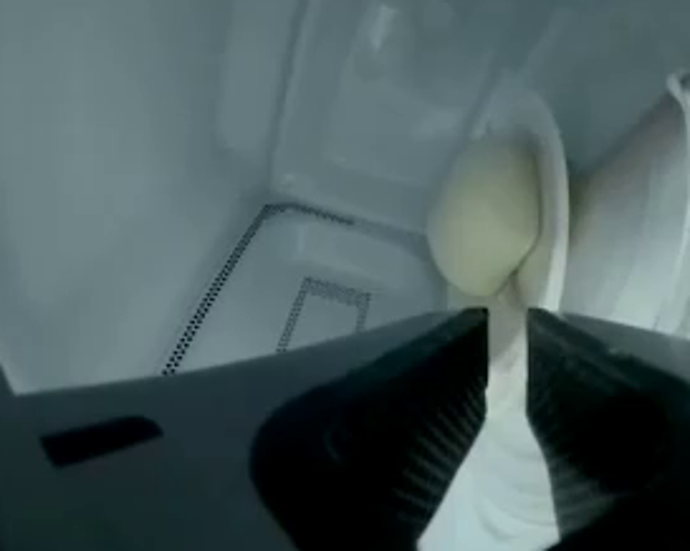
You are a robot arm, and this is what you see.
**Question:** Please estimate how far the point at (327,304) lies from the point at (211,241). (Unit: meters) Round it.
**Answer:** Around 0.10 meters, point to point.

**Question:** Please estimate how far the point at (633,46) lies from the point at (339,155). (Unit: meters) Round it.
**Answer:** Around 0.25 meters, point to point.

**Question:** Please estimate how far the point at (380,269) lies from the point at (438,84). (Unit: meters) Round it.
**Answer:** Around 0.16 meters, point to point.

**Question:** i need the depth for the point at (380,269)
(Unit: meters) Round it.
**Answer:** I'd estimate 0.34 meters.

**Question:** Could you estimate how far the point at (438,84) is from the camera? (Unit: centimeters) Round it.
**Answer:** Looks like 26 centimeters.

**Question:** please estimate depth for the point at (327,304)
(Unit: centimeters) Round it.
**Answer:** Around 33 centimeters.

